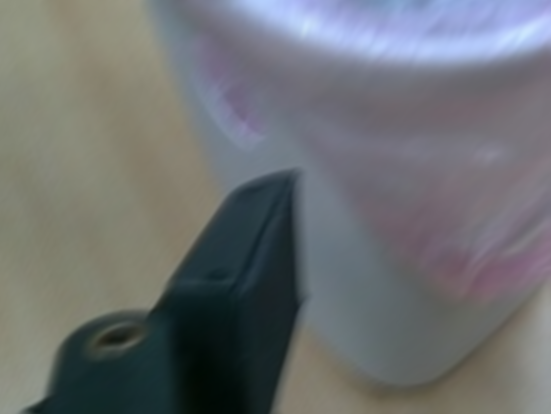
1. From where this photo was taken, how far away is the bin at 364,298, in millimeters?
171mm
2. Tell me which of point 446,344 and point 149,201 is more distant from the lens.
Point 149,201
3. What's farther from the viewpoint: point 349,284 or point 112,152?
Point 112,152
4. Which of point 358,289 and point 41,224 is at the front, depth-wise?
Point 358,289
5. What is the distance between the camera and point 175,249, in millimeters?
265mm
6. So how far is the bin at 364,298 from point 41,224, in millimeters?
166mm
